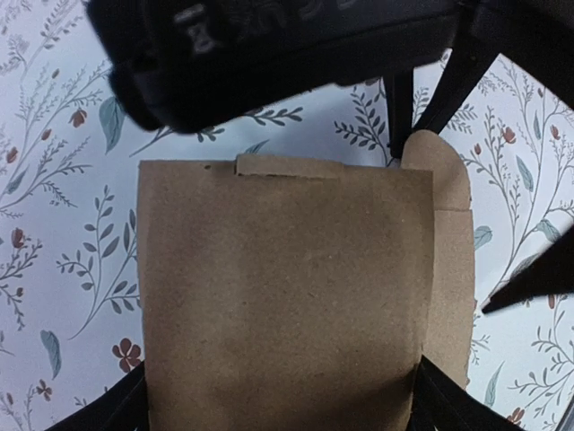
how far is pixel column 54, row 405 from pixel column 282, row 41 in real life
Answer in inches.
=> 7.9 inches
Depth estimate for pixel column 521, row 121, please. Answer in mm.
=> 155 millimeters
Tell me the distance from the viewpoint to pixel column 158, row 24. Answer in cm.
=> 2.6 centimeters
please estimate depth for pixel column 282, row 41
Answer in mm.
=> 31 millimeters
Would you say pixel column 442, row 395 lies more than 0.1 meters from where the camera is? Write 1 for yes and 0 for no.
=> 0
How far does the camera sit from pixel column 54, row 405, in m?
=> 0.113 meters
